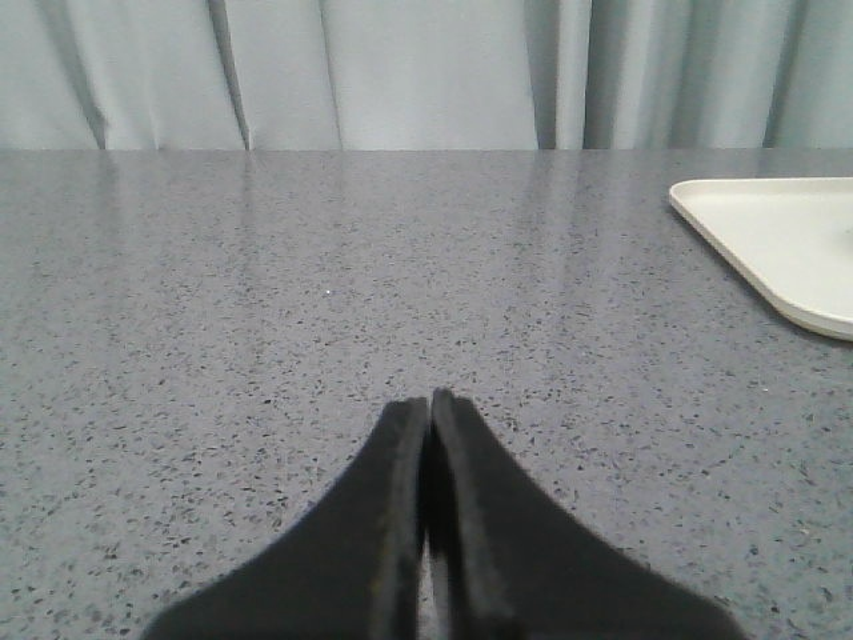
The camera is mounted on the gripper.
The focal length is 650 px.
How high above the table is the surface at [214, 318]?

Its height is 0 millimetres.

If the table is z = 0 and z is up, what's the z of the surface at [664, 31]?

It's 101 millimetres up.

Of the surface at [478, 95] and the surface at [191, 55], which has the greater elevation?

The surface at [191, 55] is higher.

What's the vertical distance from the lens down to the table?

The camera is at 151 millimetres.

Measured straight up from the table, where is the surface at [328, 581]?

Its height is 99 millimetres.

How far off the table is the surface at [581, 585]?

Its height is 98 millimetres.

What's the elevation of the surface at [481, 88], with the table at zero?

Its height is 56 millimetres.

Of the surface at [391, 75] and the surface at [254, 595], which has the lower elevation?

The surface at [391, 75] is lower.

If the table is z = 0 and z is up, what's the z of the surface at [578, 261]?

It's 0 millimetres up.

